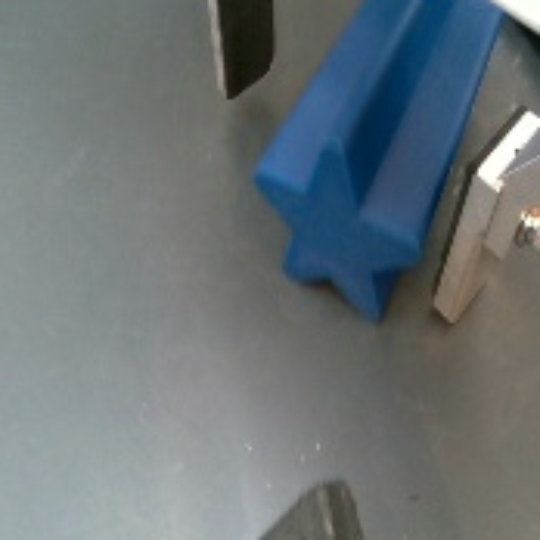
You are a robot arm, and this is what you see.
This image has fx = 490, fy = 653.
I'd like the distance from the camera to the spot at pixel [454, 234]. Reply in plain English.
That's 4.4 in.
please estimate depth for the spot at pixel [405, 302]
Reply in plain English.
About 5.2 in from the camera.
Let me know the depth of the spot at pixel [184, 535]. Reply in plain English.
The camera is 4.2 in from the spot at pixel [184, 535].
